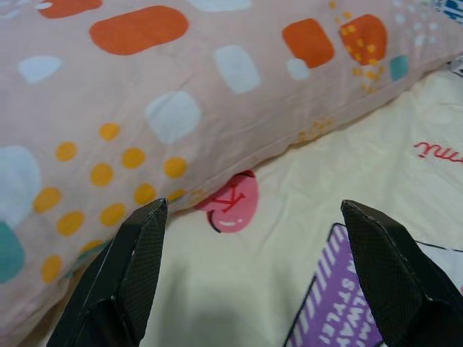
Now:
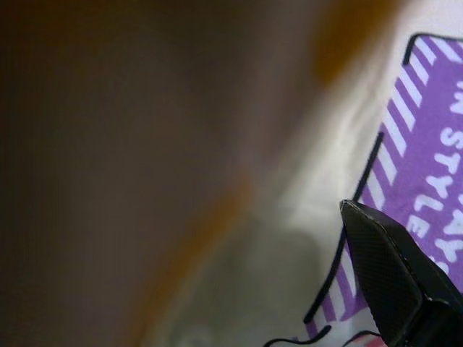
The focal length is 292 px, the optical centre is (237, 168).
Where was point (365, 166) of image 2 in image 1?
[305, 294]
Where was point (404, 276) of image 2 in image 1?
on the gripper
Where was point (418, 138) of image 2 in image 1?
[330, 282]
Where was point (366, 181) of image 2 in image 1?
[304, 301]
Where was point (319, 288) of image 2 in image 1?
out of view
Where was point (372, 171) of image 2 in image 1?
[308, 297]
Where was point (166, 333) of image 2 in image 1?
out of view
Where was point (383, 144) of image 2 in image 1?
[314, 284]
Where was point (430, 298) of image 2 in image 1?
on the gripper
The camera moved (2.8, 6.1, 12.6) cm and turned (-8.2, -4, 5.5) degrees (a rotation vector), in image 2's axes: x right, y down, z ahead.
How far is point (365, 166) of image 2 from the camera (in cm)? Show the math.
Same point in image 1: (305, 294)
Lens distortion: small
Corrected for the turn = (305, 294) rotated by (8.2, 4, -5.5) degrees = (333, 241)
Parallax in y = 241 − 166 = 75 px
Pixels from centre = 241 − 168 = 73 px
Depth = (focal length × move down − pixels from centre × move ahead) / parallax = (292 × 6.1 − 73 × 12.6) / 75 = (1781.2 − 919.8) / 75 = 861.4 / 75 = 11.5 cm
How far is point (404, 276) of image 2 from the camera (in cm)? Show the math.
Same point in image 1: it moves with the camera, so can't triangulate
Depth by eye ≈ 7.2 cm
